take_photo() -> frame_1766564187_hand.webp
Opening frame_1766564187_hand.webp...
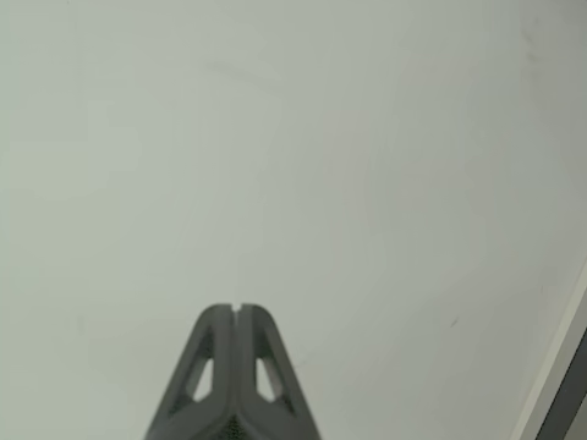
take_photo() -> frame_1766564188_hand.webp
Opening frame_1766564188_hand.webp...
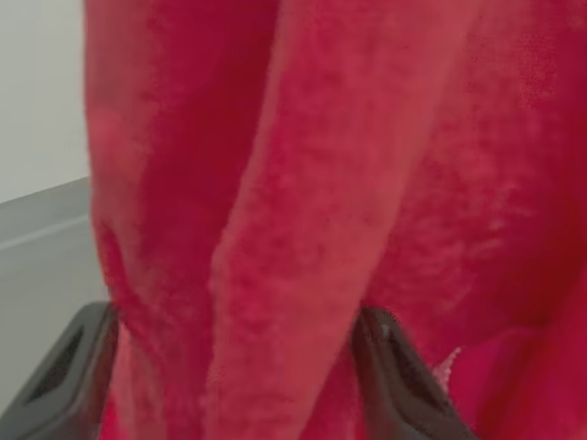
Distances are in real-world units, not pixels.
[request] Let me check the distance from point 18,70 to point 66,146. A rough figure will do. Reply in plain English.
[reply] It comes to 0.11 m.
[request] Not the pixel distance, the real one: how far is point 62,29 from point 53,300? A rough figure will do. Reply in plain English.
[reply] Around 0.30 m, point to point.
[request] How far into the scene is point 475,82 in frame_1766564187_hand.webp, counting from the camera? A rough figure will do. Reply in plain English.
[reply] The depth is 0.57 m.
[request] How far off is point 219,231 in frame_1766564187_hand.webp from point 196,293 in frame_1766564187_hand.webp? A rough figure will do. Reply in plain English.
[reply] Estimated: 0.07 m.
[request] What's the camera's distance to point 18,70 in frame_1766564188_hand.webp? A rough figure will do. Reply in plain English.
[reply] Around 0.64 m.
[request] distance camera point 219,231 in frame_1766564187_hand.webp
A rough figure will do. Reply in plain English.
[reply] About 0.60 m.
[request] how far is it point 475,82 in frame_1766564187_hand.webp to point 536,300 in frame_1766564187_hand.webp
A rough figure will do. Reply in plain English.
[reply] Around 0.25 m, point to point.
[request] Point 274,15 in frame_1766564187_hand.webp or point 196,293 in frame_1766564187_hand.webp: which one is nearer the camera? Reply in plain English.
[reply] I'd say point 274,15 in frame_1766564187_hand.webp.
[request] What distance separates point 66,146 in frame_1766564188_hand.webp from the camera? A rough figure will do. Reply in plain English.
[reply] Roughly 0.72 m.
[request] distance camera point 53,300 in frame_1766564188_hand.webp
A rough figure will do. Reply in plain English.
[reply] 0.68 m, roughly.
